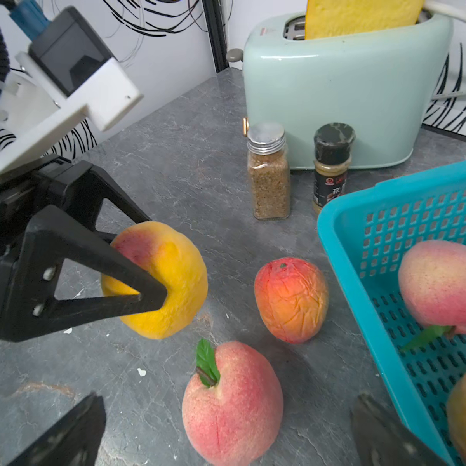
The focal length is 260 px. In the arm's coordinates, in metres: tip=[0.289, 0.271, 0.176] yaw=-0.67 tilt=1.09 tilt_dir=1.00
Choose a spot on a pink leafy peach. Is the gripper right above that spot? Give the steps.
Pink leafy peach: at (237, 414)
Going straight down, the gripper lands at: (259, 404)
Offset right in the picture ≈ -0.015 m
Offset up in the picture ≈ -0.005 m
Picture right, in the arm's axes = (cos(yaw), sin(yaw)) = (cos(-0.67), sin(-0.67)) = (0.784, -0.621)
Picture up, in the arm's axes = (-sin(yaw), cos(yaw)) = (0.621, 0.784)
Move = offset right × picture right + offset up × picture up = -0.015 × (0.784, -0.621) + (-0.005) × (0.621, 0.784) = (-0.015, 0.005) m
Target = tip + move = (0.289, 0.271) + (-0.015, 0.005) = (0.274, 0.276) m
Length of the move = √((-0.015)² + 0.005²) = 0.016 m
Lined up (within 0.02 m)? 0.016 < 0.02, so yes
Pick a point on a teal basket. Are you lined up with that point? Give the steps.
Teal basket: at (426, 188)
Going straight down, the gripper lands at: (259, 404)
Offset right in the picture ≈ 0.154 m
Offset up in the picture ≈ 0.144 m
Picture right, in the arm's axes = (cos(yaw), sin(yaw)) = (cos(-0.67), sin(-0.67)) = (0.784, -0.621)
Picture up, in the arm's axes = (-sin(yaw), cos(yaw)) = (0.621, 0.784)
Move = offset right × picture right + offset up × picture up = 0.154 × (0.784, -0.621) + 0.144 × (0.621, 0.784) = (0.210, 0.017) m
Target = tip + move = (0.289, 0.271) + (0.210, 0.017) = (0.499, 0.288) m
Length of the move = √(0.210² + 0.017²) = 0.211 m
Lined up (within 0.02 m)? 0.211 ≥ 0.02, so no
